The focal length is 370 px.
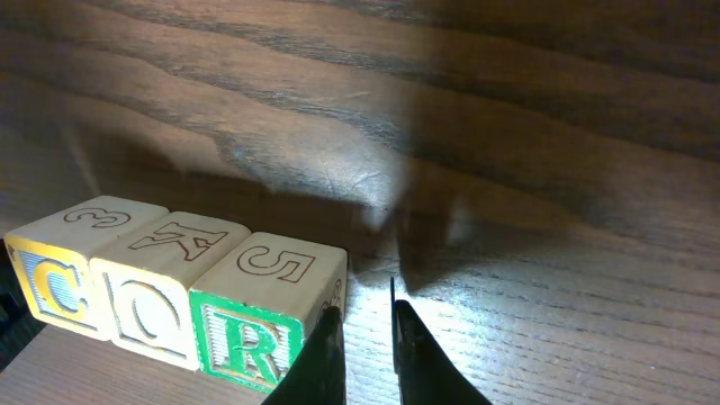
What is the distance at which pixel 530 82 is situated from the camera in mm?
76

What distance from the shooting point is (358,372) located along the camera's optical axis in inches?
4.75

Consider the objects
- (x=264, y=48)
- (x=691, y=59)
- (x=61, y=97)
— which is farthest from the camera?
(x=61, y=97)

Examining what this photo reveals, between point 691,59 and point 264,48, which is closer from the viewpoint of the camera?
point 691,59

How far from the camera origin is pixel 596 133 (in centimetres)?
7.6

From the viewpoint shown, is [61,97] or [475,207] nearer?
[475,207]

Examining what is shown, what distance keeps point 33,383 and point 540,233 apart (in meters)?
0.255

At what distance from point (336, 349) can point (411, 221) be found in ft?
0.121

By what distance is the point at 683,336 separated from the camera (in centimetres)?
8.6

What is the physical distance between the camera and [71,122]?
0.382 ft

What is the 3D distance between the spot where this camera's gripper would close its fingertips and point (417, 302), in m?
0.021

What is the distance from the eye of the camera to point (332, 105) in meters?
0.090

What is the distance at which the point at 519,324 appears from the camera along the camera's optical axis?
3.83 inches

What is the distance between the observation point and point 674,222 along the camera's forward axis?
7.7cm

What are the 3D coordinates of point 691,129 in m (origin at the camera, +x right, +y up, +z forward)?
(0.066, 0.014, 0.071)

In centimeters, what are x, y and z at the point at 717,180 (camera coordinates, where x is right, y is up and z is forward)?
(7.2, 0.4, 7.3)

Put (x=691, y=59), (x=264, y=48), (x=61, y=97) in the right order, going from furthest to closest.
(x=61, y=97) → (x=264, y=48) → (x=691, y=59)

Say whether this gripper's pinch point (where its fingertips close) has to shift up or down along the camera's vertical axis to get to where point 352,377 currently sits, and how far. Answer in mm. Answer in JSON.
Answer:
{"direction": "down", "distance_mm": 24}

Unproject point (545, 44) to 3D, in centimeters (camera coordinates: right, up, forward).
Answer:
(3.8, 3.1, 7.3)

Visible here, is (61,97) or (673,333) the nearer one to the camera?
(673,333)

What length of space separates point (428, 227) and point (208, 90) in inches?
2.71

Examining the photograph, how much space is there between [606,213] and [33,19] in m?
0.162

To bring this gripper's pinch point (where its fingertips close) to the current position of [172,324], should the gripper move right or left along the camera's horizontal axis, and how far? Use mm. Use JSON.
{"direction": "left", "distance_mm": 46}

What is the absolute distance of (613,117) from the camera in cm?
7.4

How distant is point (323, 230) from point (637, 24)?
0.083 m

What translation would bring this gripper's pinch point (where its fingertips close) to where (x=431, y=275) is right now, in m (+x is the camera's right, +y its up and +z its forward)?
(0.021, 0.015, 0.004)

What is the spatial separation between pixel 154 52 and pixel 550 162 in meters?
0.104
